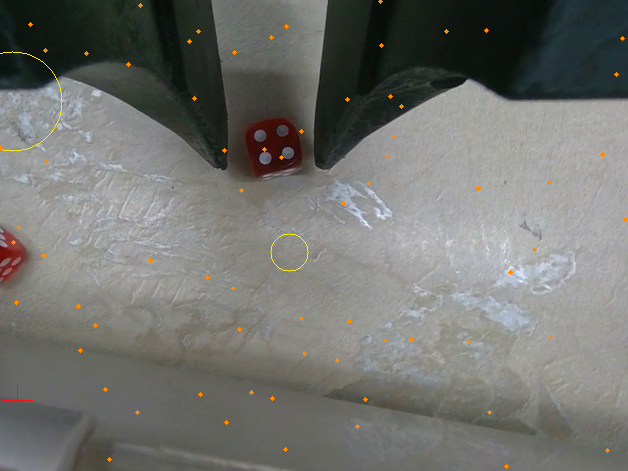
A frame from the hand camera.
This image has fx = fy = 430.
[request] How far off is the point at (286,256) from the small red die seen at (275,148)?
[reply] A straight line from the small red die seen at (275,148) to the point at (286,256) would be 3.9 cm long.
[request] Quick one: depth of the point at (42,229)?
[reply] The point at (42,229) has a depth from the camera of 14.3 cm.
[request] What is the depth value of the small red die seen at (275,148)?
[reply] The distance between the lens and the small red die seen at (275,148) is 14.8 cm.
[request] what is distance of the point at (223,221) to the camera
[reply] The camera sees the point at (223,221) at a depth of 15.3 cm.
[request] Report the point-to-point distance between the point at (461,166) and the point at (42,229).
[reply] In the real scene, the point at (461,166) and the point at (42,229) are separated by 15.6 cm, point to point.
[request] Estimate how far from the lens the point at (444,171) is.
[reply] The estimated depth of the point at (444,171) from the camera is 16.6 cm.
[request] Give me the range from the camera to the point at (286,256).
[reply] Along the camera's viewing axis, the point at (286,256) is 15.6 cm out.
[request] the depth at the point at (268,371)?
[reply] From the viewpoint of this photo, the point at (268,371) is 15.4 cm away.
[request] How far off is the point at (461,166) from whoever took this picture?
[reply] The camera depth at the point at (461,166) is 16.7 cm.
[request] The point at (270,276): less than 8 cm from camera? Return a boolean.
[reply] False
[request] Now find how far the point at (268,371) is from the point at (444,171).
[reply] The straight-line distance between the point at (444,171) and the point at (268,371) is 9.9 cm.
